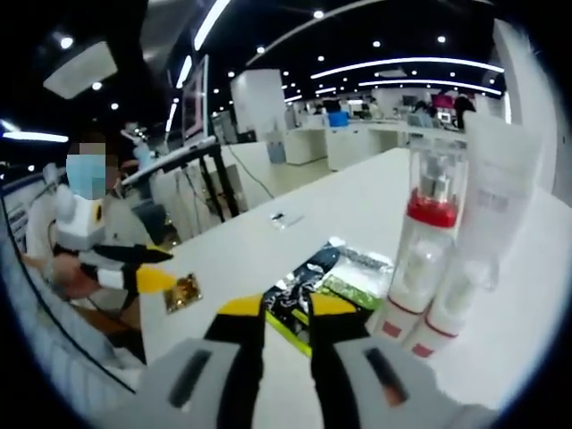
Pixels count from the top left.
the camera and the spot at pixel [253, 243] less than 60 centimeters apart? Reply YES or NO.
Answer:
YES.
the camera and the spot at pixel [352, 151] less than 500 centimeters apart? Reply YES or NO.
Answer:
YES.
the camera and the spot at pixel [258, 270] less than 14 centimeters apart? Reply YES or NO.
Answer:
NO.
